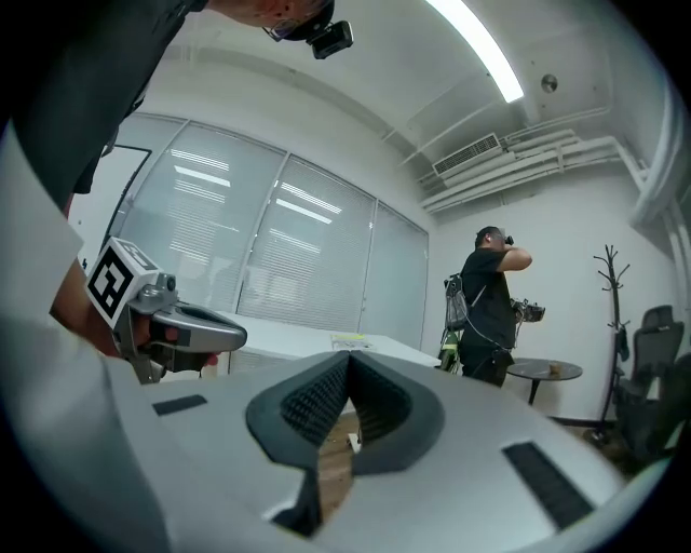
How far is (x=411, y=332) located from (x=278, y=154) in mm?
2446

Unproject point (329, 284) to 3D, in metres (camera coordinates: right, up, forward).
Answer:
(-0.167, -0.093, 1.419)

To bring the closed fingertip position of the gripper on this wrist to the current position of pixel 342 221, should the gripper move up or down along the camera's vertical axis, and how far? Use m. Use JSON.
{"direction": "up", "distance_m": 0.567}

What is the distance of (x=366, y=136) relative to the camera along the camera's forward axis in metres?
1.898

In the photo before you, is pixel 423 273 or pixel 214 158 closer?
pixel 214 158

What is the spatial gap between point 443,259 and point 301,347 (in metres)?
2.240

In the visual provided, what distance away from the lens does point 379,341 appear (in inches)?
35.82

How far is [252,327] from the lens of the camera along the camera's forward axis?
29.17 inches

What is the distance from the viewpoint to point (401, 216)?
201.3cm

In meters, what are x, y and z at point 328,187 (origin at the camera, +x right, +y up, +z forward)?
(-0.203, 0.877, 1.524)

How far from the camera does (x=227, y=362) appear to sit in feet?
2.933

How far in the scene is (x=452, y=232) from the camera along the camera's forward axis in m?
2.153

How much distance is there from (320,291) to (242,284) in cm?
61.6

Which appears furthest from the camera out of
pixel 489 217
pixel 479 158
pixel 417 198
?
pixel 417 198

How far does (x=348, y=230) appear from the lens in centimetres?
158.3

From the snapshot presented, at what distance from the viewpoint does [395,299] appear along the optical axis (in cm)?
180.2

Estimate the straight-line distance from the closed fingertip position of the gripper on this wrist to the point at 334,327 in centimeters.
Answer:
135.6

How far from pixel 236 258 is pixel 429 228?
2502 millimetres

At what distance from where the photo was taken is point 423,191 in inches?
95.33

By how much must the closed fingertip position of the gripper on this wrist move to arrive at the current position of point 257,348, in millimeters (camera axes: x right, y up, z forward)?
(-313, -207, 390)

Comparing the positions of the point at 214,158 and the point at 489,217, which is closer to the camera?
the point at 214,158

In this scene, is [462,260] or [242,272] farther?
[462,260]

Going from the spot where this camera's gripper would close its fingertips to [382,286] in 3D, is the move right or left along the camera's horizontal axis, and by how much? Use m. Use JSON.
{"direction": "right", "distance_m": 0.371}

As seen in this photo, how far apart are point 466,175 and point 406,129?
99.6 cm

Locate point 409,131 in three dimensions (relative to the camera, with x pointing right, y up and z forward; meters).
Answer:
(0.813, 1.910, 1.681)

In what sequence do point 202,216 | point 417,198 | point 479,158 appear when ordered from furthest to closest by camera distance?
point 417,198 > point 479,158 > point 202,216

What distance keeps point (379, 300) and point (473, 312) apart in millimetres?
965
